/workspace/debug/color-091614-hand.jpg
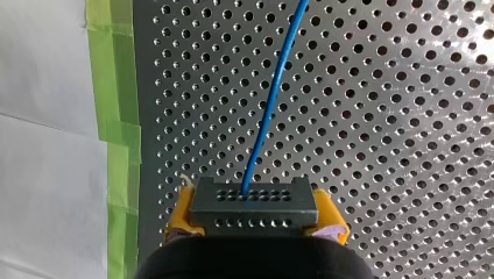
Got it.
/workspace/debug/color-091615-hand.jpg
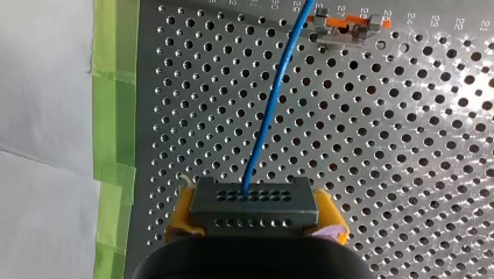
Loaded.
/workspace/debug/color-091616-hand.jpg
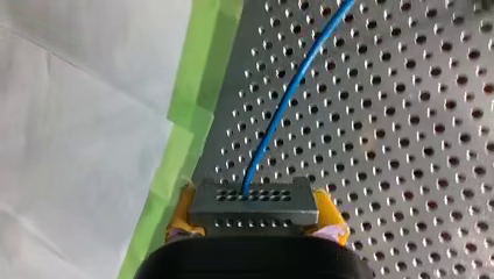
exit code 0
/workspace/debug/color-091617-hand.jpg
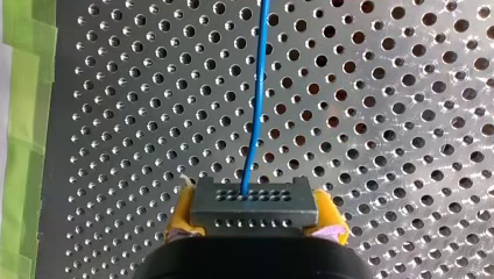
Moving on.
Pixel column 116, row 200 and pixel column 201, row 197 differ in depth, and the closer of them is pixel column 201, row 197.
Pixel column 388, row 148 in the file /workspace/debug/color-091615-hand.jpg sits 33.7 centimeters from the camera.
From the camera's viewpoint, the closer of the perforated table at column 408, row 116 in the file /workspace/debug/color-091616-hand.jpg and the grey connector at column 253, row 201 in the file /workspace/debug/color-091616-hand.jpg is the grey connector.
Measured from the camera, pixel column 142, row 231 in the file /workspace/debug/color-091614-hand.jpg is 43.2 centimeters away.
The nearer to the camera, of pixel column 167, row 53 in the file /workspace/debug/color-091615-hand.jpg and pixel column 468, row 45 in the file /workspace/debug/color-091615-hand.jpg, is pixel column 468, row 45 in the file /workspace/debug/color-091615-hand.jpg.
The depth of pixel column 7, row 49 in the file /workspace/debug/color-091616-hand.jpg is 45.0 centimeters.
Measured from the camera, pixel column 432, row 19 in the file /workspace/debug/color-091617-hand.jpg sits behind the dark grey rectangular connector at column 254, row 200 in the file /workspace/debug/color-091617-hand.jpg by 11.1 centimeters.
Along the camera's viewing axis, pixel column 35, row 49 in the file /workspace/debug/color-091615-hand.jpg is 38.4 centimeters out.
